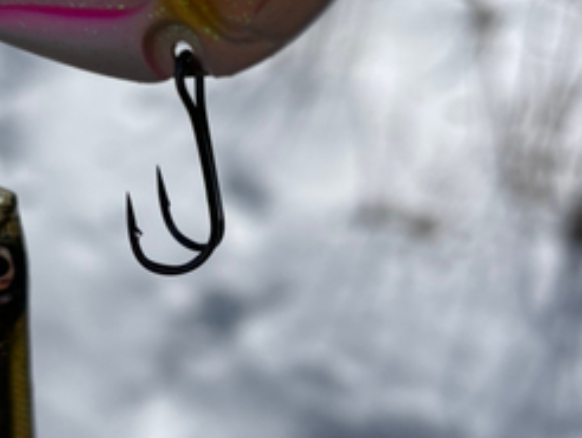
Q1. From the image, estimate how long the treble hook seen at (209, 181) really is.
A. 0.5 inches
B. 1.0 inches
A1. B. 1.0 inches

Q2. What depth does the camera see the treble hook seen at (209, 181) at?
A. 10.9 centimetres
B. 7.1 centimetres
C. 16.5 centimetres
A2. C. 16.5 centimetres

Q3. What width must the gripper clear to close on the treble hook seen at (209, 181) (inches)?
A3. 0.4 inches

